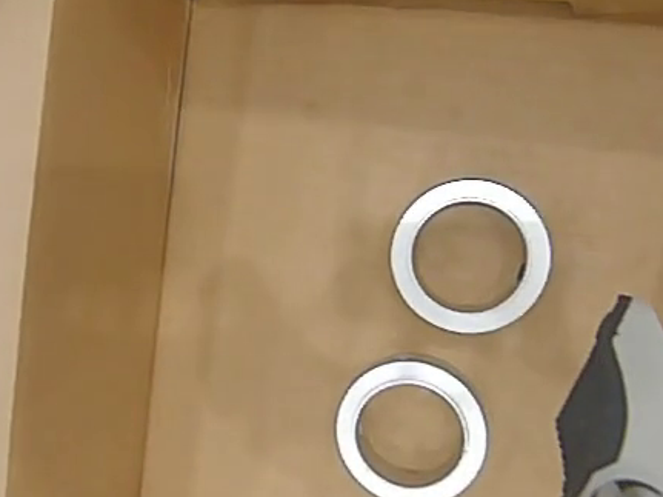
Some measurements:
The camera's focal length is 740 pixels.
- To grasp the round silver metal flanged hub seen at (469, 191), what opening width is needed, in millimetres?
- 49 millimetres
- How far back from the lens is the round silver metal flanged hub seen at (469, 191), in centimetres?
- 23.3 centimetres or so.
